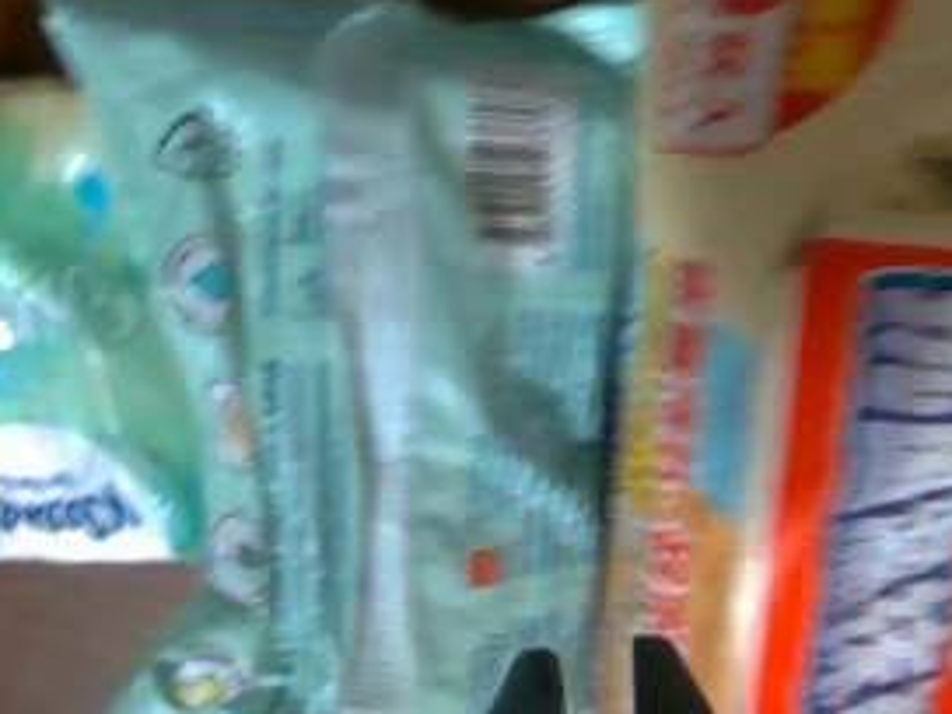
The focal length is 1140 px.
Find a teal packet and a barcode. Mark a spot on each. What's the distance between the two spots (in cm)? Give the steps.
Teal packet: pixel (362, 148), depth ~ 14.5 cm
Barcode: pixel (519, 120), depth ~ 15.9 cm
Offset in the image plane ~ 2.0 cm
Depth offset = 15.9 - 14.5 = 1.4 cm
Straight-line distance = sqrt(offset in the image plane**2 + depth offset**2) = sqrt(2.0**2 + 1.4**2) = 2.4 cm
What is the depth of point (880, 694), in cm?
15.0
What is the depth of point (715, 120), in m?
0.139
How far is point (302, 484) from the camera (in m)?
0.148
